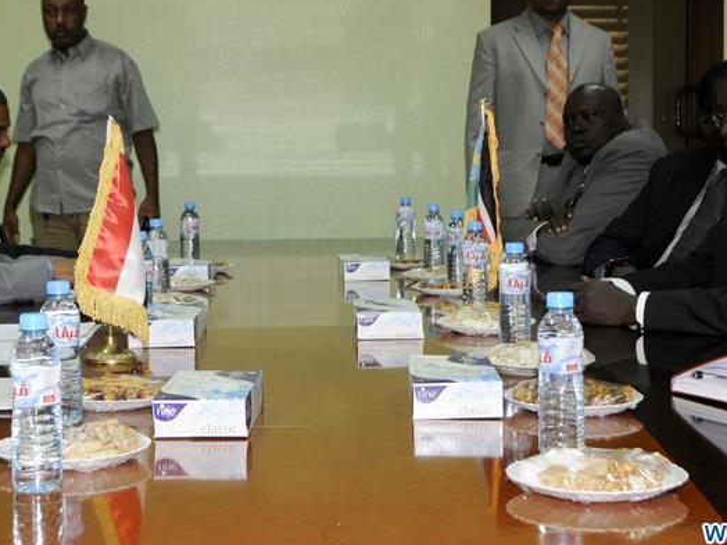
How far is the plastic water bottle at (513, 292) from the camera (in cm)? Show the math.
Endpoints: (515, 241), (516, 343)
True size ≈ 20.5 cm
Size in pixels = sqrt((516 - 515)^2 + (343 - 241)^2) = 102 px
Focal length ≈ 1230 px
Distance from the camera = focal length * true size / size in pixels = 1230 * 20.5 / 102 = 247.2 cm
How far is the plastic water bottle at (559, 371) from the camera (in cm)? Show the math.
Endpoints: (560, 291), (559, 448)
True size ≈ 22.6 cm
Size in pixels = sqrt((560 - 559)^2 + (448 - 291)^2) = 157 px
Distance from the camera = focal length * true size / size in pixels = 1230 * 22.6 / 157 = 177.1 cm
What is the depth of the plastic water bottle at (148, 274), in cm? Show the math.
Endpoints: (144, 229), (149, 309)
True size ≈ 21.4 cm
Size in pixels = sqrt((149 - 144)^2 + (309 - 229)^2) = 80 px
Distance from the camera = focal length * true size / size in pixels = 1230 * 21.4 / 80 = 329.0 cm
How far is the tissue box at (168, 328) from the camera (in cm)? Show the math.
Endpoints: (130, 339), (198, 341)
True size ≈ 14.7 cm
Size in pixels = sqrt((198 - 130)^2 + (341 - 339)^2) = 68 px
Distance from the camera = focal length * true size / size in pixels = 1230 * 14.7 / 68 = 265.9 cm
